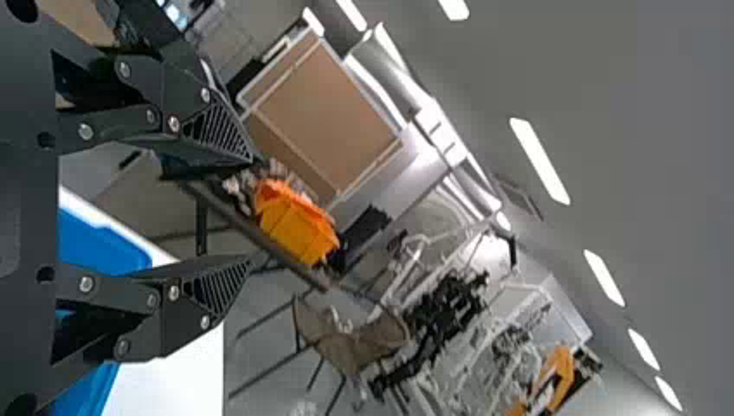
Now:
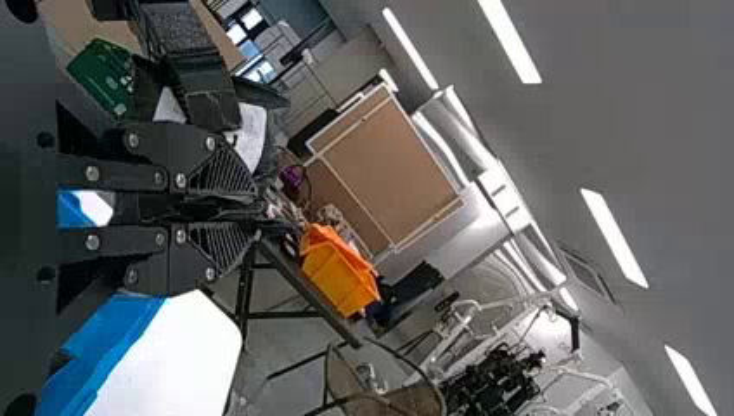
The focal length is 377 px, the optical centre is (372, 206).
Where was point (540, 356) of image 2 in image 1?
[485, 275]
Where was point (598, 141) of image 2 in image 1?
[523, 72]
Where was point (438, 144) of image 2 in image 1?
[373, 88]
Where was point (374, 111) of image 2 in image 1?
[305, 58]
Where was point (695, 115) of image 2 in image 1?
[604, 41]
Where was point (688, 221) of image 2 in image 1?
[600, 139]
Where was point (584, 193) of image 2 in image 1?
[513, 123]
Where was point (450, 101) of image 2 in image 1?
[381, 41]
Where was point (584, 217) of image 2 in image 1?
[513, 145]
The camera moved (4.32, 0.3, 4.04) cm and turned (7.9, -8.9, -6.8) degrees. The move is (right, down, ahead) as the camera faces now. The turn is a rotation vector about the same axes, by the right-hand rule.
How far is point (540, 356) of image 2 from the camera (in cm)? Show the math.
Same point in image 1: (485, 275)
Lens distortion: small
With the camera's turn undone = (485, 275) rotated by (-7.9, 8.9, 6.8) degrees = (545, 355)
Parallax in x = 545 - 540 = 5 px, too small to triangulate
Depth by eye ≈ 277.4 cm
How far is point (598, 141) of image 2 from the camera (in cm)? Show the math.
Same point in image 1: (523, 72)
Lens distortion: small
With the camera's turn undone = (523, 72) rotated by (-7.9, 8.9, 6.8) degrees = (602, 143)
Parallax in x = 602 - 598 = 4 px, too small to triangulate
Depth by eye ≈ 298.2 cm
